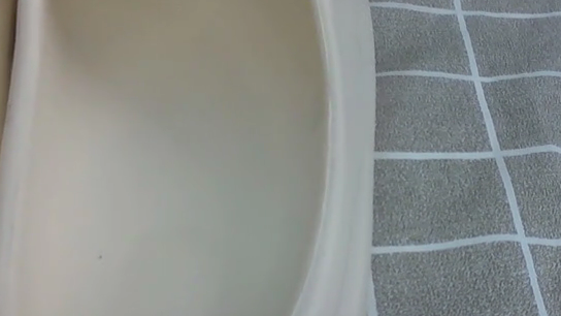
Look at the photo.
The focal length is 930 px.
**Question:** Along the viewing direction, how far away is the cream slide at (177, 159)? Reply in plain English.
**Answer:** Along the camera's viewing axis, the cream slide at (177, 159) is 26.3 centimeters out.

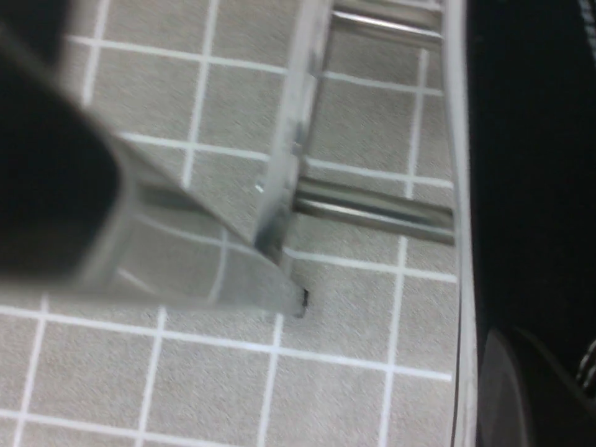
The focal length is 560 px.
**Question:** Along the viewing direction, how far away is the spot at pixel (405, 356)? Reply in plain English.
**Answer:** Along the camera's viewing axis, the spot at pixel (405, 356) is 22.3 centimeters out.

